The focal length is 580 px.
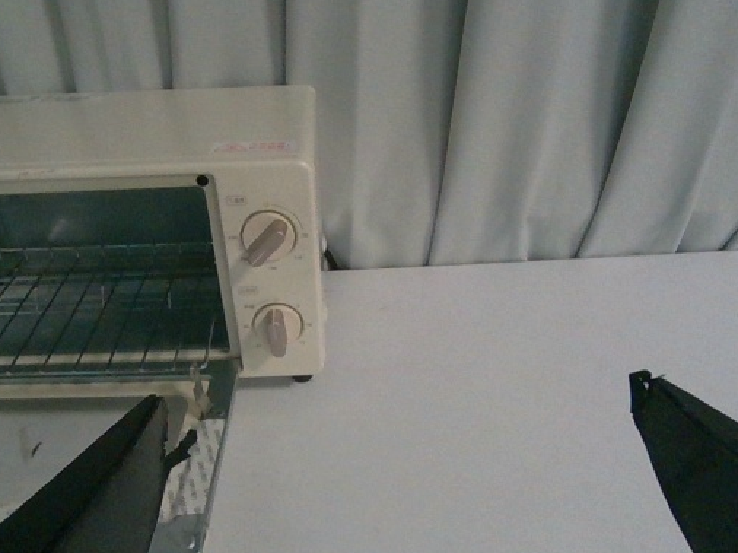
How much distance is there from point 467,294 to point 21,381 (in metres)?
0.41

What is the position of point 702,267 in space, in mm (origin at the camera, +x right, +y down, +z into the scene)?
(362, -10, 652)

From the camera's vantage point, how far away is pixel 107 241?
1.721 ft

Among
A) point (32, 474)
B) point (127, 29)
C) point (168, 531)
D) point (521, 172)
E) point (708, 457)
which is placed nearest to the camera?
point (708, 457)

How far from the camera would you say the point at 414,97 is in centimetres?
53.4

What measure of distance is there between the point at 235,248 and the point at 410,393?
0.627 ft

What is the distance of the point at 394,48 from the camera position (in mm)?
505

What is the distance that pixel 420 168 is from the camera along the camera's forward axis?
57.6 cm

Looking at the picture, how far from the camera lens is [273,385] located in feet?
1.58

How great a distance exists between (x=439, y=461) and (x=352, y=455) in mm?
63

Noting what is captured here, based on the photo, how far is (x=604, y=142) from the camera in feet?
1.90

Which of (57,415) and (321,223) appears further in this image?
(321,223)

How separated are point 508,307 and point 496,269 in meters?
0.07

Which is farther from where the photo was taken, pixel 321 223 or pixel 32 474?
pixel 321 223

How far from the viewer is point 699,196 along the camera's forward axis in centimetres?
61.8

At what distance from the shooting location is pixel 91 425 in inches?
17.13

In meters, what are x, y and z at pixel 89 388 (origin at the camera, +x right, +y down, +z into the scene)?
(-0.218, 0.088, 0.439)

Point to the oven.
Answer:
(99, 148)
